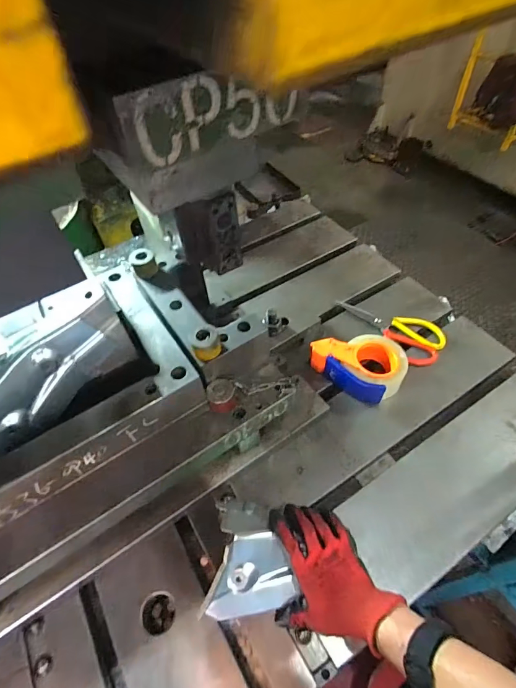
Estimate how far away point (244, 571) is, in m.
0.481
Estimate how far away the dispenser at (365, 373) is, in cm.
69.6
